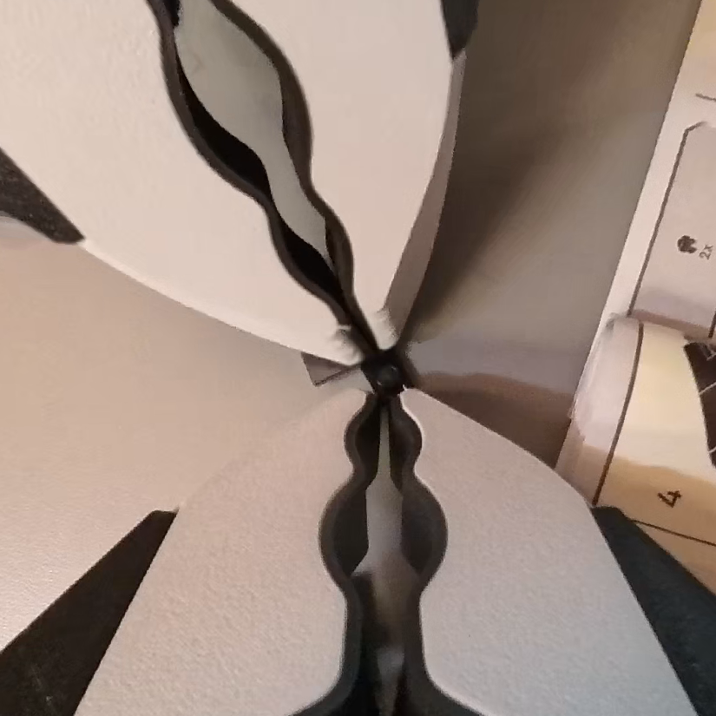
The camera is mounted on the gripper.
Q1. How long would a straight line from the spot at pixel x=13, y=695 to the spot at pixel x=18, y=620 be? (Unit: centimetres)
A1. 8.6 cm

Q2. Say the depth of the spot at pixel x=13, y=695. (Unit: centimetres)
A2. 6.9 cm

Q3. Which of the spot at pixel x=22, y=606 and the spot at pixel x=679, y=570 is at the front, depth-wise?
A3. the spot at pixel x=679, y=570

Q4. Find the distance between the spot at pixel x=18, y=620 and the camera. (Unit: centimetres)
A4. 14.4 cm

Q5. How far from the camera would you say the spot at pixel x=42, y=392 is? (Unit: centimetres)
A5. 15.6 cm

